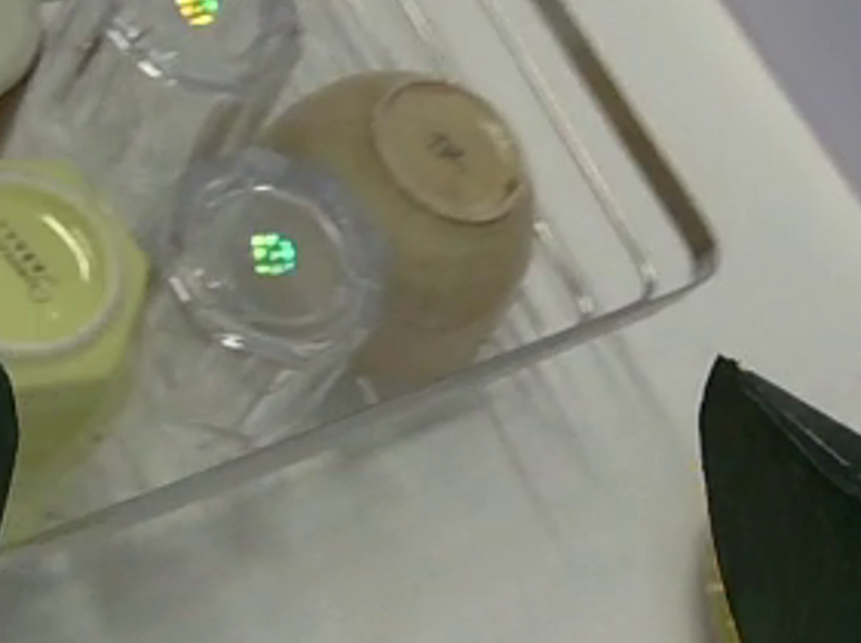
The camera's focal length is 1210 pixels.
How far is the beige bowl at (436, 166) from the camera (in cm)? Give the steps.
Physical span: about 10.9 cm
Edge pixels: (363, 74), (477, 355)
Apparent span = sqrt((477 - 363)^2 + (355 - 74)^2) = 303 px
Depth = focal length * physical span / apparent span = 1210 * 10.9 / 303 = 43.5 cm
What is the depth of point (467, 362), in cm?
45.3
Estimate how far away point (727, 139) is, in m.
0.641
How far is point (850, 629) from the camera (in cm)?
10.0
